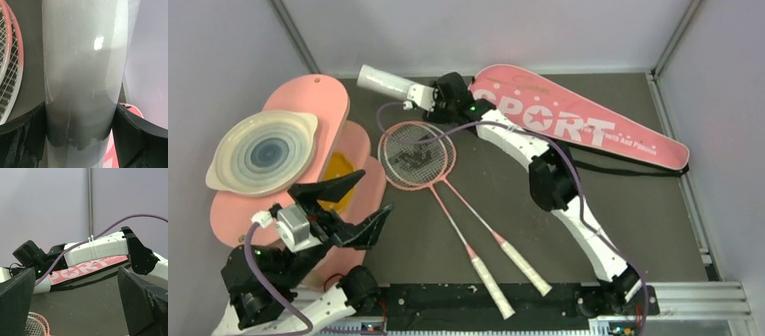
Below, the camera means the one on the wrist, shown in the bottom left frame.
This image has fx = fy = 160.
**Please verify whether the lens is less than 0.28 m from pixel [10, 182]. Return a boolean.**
False

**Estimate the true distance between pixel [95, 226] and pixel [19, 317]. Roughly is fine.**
Approximately 1.10 m.

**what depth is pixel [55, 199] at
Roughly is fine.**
Approximately 0.89 m.

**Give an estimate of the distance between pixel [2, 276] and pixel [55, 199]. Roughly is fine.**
Approximately 0.59 m.

